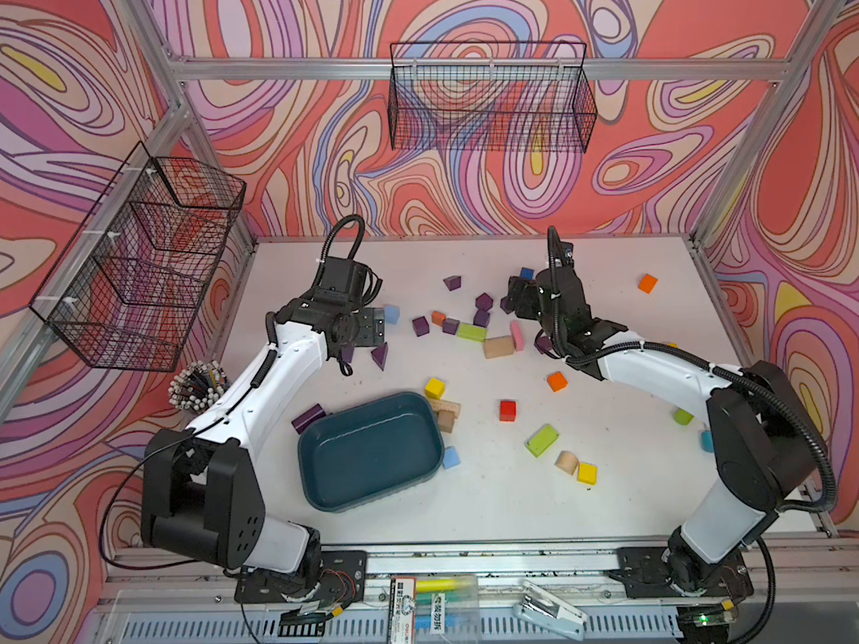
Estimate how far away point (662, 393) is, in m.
0.574
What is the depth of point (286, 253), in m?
1.248
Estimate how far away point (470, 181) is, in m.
1.143
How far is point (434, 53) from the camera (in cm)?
91.7
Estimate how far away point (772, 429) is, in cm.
50.2
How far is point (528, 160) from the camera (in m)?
1.101
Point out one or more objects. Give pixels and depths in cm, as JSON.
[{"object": "yellow cube brick", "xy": [588, 474], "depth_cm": 85.0}, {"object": "lime green long brick", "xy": [477, 334], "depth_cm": 104.0}, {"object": "round wood brick", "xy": [567, 461], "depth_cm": 86.1}, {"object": "natural wood block", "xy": [495, 347], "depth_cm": 101.7}]
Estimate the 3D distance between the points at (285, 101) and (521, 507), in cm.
90.9
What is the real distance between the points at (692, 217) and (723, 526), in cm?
85.5
